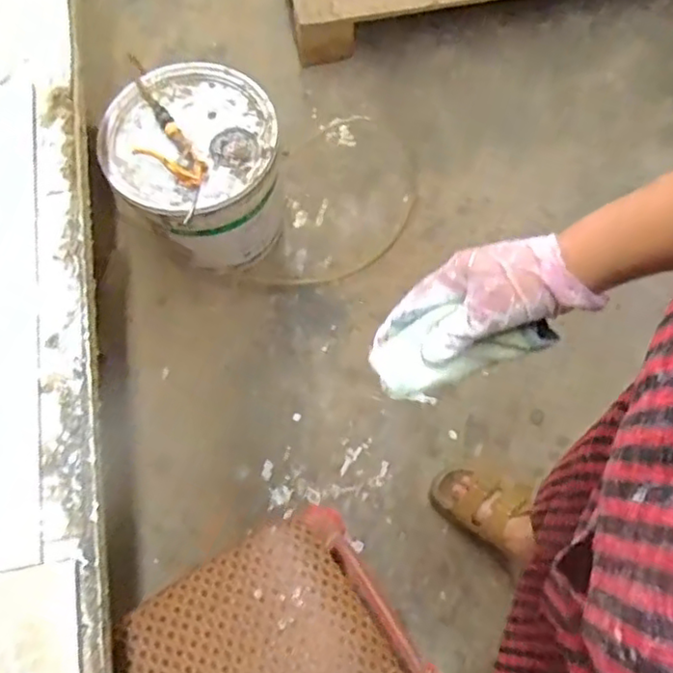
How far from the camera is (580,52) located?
149.3cm

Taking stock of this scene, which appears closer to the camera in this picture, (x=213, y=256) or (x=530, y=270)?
(x=530, y=270)

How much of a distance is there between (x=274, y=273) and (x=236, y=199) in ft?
0.864

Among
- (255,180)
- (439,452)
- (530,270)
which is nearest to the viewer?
(530,270)

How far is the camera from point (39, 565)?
0.473m

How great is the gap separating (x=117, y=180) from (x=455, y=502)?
78.9cm

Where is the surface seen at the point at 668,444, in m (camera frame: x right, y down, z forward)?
(0.116, 0.038, 0.222)

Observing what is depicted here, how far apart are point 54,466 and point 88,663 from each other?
0.477ft

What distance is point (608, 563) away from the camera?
0.801 ft

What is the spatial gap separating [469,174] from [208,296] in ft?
1.908

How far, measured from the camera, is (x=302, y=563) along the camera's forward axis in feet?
2.154

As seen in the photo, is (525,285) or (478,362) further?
(478,362)

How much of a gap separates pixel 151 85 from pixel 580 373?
3.021ft

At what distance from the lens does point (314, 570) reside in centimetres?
65.6

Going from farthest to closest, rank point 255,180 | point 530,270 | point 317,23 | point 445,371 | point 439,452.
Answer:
point 317,23 > point 439,452 > point 255,180 > point 445,371 > point 530,270

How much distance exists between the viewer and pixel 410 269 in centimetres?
125.6

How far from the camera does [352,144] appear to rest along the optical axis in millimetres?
1399

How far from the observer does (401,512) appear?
3.802ft

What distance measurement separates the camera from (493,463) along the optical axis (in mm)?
1177

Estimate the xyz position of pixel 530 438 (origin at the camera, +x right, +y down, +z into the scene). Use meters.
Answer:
(0.359, 0.188, 1.176)

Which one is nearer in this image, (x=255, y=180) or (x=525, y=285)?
(x=525, y=285)

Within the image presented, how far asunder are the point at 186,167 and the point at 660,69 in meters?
1.155

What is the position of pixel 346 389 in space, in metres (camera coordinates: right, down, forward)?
(0.019, 0.099, 1.197)
